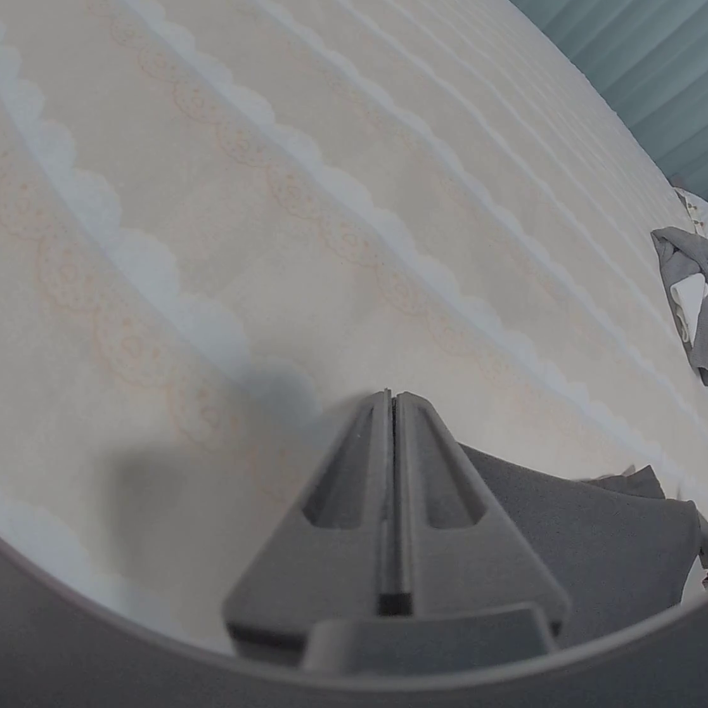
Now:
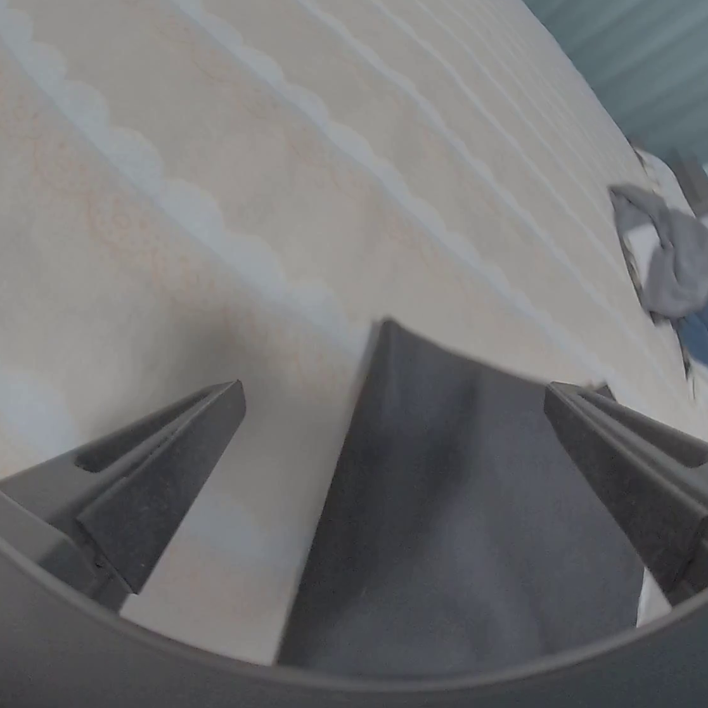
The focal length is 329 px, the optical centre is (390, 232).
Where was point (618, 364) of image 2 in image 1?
[665, 440]
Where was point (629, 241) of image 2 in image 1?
[677, 292]
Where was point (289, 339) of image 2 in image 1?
[244, 429]
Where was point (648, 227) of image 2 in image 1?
[697, 275]
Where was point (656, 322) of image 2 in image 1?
[706, 382]
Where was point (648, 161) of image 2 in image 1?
[691, 202]
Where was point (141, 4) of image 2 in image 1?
[130, 41]
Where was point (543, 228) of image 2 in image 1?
[581, 285]
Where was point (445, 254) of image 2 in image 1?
[458, 324]
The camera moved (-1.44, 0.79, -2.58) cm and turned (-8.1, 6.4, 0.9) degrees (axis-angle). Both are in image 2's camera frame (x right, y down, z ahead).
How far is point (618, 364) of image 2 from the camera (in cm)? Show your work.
Match in image 1: (665, 440)
Lens distortion: too large to triangulate
Depth ≈ 27.1 cm
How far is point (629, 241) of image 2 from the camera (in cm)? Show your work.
Match in image 1: (677, 292)
Lens distortion: too large to triangulate
Depth ≈ 39.9 cm
